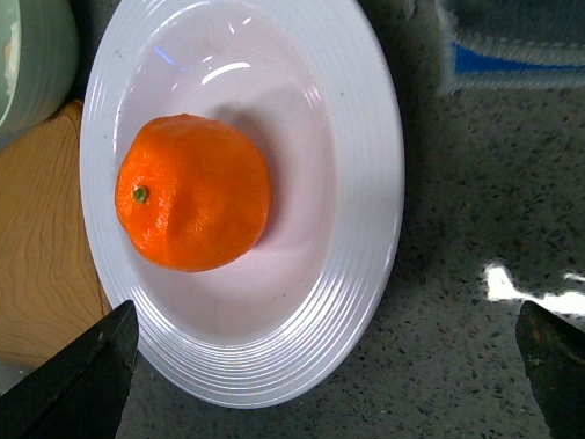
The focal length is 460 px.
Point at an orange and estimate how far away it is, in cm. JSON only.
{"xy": [192, 191], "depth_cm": 18.5}
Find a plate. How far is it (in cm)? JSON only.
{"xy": [224, 35], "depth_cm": 22.0}
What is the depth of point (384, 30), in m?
0.185
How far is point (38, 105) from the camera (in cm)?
32.4
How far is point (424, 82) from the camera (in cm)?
17.7
